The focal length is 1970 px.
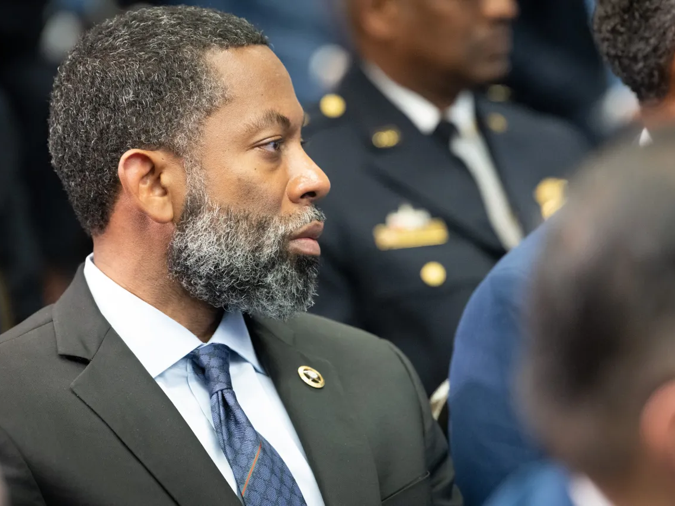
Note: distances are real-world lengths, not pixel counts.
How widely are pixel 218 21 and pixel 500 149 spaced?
2609 mm

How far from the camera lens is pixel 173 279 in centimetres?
360

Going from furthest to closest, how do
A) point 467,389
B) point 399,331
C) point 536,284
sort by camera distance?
point 399,331 → point 467,389 → point 536,284

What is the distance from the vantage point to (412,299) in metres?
5.53

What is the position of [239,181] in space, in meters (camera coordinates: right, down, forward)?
(-0.18, -0.13, 3.58)

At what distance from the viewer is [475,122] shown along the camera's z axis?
641 cm

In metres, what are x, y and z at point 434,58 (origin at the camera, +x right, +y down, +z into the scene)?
(0.31, -0.62, 6.31)

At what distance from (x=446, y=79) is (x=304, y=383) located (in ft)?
9.10

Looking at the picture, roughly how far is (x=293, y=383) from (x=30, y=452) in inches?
29.5

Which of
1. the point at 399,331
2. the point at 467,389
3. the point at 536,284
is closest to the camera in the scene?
the point at 536,284

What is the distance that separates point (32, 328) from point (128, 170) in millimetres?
337

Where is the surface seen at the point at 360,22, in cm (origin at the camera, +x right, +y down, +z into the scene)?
(8, -77, 659)

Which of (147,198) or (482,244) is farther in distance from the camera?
(482,244)

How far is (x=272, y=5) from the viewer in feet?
22.1

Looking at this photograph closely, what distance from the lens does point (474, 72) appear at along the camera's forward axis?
20.9 feet

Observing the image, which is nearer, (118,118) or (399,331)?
(118,118)

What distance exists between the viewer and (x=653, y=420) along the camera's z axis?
5.27ft

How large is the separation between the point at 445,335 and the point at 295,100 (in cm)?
189

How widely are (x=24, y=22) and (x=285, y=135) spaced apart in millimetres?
2877

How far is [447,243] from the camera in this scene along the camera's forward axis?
5798 mm

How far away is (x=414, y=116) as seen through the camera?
622 cm

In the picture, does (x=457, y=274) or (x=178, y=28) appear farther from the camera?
(x=457, y=274)

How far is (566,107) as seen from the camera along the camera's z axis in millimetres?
8305
